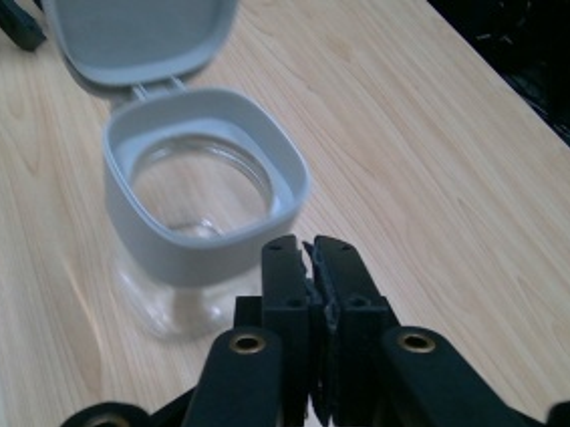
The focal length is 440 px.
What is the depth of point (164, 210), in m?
0.28
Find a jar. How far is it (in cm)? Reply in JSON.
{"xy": [196, 220], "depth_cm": 28.4}
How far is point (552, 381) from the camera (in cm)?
28.7
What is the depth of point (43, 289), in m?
0.24
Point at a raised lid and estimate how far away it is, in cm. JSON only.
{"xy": [135, 35], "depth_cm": 18.1}
